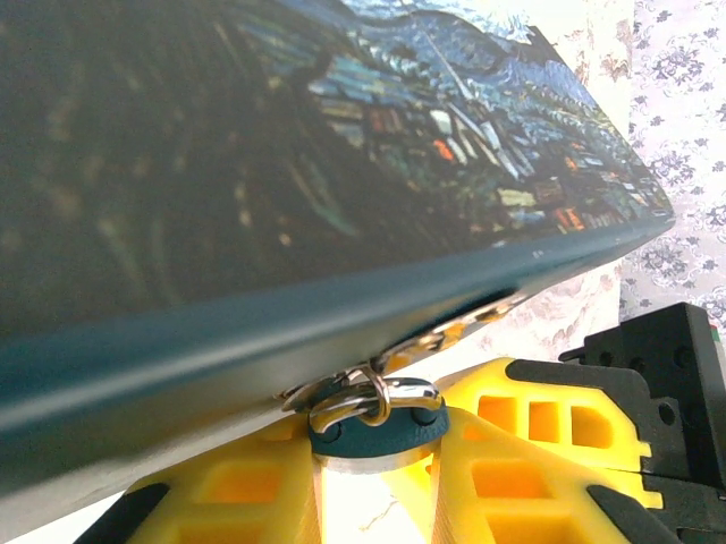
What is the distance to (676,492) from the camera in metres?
0.108

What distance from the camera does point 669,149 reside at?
0.534 metres

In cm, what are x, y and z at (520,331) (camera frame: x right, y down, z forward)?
(12.2, 4.7, 35.7)

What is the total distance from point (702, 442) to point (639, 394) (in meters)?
0.021

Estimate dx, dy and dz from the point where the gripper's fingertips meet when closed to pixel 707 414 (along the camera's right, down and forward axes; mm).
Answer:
(91, 4, 27)

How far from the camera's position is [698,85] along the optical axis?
504mm

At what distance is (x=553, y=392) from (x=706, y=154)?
1.807 feet

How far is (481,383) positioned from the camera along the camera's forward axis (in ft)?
0.388

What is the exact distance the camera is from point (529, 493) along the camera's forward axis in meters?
0.068

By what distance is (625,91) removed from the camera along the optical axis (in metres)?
0.478

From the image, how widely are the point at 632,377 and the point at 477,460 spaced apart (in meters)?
0.076

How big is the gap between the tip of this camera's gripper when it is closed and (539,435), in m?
0.050

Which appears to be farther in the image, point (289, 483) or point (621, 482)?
point (621, 482)

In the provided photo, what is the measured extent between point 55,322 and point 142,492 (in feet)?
0.118

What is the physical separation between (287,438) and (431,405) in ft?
0.086

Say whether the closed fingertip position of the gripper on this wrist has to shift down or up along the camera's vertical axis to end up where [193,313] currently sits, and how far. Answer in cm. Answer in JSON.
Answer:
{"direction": "up", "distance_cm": 3.1}

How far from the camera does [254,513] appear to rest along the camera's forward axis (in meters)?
0.058

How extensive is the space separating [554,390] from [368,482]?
15.6cm

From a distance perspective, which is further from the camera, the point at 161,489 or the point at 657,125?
the point at 657,125

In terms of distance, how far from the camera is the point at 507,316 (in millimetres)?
338

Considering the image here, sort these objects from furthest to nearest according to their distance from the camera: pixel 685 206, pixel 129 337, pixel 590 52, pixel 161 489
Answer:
pixel 685 206
pixel 590 52
pixel 161 489
pixel 129 337

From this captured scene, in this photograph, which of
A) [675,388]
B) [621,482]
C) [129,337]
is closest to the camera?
[129,337]

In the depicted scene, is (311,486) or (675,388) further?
(675,388)

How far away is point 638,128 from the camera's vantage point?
0.553m

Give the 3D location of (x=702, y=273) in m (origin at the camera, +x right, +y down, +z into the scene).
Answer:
(0.409, 0.001, 0.539)

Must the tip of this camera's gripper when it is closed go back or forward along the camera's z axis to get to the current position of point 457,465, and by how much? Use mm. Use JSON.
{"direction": "back", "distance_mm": 25}

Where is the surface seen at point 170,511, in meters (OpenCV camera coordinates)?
(-0.026, 0.031, 0.057)
